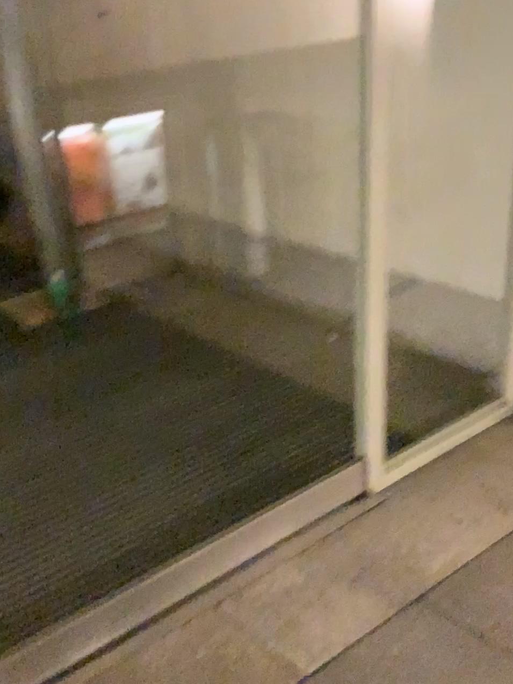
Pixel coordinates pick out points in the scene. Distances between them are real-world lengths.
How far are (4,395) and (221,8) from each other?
5.64 ft

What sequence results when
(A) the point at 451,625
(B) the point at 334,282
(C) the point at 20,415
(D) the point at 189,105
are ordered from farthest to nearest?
1. (D) the point at 189,105
2. (B) the point at 334,282
3. (C) the point at 20,415
4. (A) the point at 451,625

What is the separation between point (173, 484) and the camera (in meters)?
2.49

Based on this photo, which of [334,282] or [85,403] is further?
[334,282]

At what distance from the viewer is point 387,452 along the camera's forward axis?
2.58 meters

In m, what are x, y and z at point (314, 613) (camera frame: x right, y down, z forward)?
(0.13, 0.62, 1.97)

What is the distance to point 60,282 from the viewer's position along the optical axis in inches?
147

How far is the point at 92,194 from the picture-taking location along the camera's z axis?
429 centimetres

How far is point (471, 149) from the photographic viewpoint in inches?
108

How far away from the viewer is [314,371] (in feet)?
10.2

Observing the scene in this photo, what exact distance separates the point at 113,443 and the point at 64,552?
21.0 inches

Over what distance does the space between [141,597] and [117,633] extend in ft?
0.32

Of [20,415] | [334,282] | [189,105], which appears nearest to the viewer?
[20,415]

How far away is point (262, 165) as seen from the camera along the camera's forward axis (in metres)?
3.57

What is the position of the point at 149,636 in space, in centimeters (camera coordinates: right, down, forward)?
(-24, 66, 193)

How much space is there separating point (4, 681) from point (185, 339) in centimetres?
187

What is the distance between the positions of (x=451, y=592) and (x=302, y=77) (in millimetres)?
2045

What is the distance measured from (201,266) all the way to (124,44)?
1.04 m

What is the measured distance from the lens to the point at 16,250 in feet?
15.1

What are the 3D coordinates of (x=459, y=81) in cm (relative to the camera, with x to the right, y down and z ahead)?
(64, -82, 272)

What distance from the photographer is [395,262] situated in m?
3.10

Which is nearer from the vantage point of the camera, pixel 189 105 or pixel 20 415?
pixel 20 415
